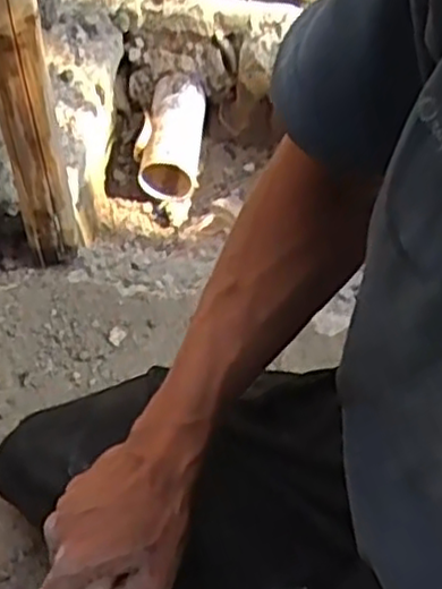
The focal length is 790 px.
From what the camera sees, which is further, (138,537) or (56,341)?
(56,341)

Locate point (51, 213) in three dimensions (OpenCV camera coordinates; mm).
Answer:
(-202, -95, 952)

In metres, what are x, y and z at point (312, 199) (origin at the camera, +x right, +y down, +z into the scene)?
(0.051, -0.053, 0.476)

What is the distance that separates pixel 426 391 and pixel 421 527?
79mm

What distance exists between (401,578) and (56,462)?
34.7 centimetres

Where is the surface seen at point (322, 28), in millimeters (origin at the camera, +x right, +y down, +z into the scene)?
(42, -113, 368)

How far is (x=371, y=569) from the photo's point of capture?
441mm

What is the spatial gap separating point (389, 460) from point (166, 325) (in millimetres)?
533

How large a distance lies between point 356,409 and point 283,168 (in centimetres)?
14.8

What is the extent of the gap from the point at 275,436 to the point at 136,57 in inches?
37.48

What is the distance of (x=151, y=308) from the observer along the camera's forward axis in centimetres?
96.3

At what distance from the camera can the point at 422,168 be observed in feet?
1.079

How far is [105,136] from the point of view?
130.0cm

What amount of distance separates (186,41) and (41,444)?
0.842 meters

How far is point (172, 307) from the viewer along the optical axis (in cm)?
97.3

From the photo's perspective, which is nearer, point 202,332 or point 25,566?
point 202,332

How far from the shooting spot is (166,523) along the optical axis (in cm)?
47.2

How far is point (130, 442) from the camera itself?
495 millimetres

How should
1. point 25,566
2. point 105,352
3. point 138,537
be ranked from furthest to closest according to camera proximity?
point 105,352
point 25,566
point 138,537

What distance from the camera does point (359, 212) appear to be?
486 millimetres

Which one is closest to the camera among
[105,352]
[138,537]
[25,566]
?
[138,537]

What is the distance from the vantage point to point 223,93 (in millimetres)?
1378
